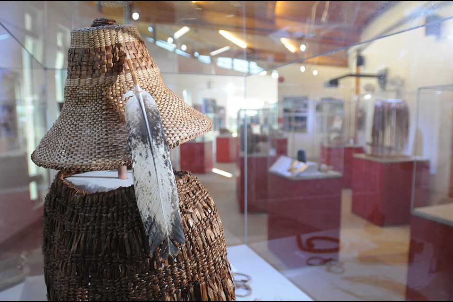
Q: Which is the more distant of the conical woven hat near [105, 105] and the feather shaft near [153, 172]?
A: The conical woven hat
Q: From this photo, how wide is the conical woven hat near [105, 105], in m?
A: 0.274 m
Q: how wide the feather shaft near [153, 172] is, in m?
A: 0.060 m
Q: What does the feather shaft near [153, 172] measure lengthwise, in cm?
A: 31.0 cm
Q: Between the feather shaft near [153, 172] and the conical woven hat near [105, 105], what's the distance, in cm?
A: 19.9 cm
